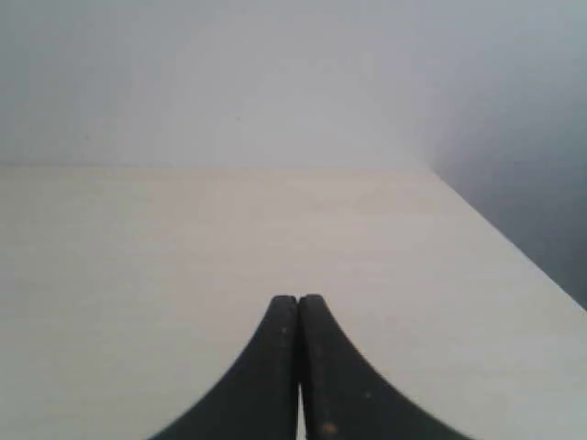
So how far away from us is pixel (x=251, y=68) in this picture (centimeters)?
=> 59.9
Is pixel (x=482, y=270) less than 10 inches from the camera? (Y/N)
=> N
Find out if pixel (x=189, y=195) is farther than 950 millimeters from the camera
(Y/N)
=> N
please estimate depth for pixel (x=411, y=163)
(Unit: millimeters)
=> 727
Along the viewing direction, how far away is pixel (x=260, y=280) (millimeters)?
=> 451
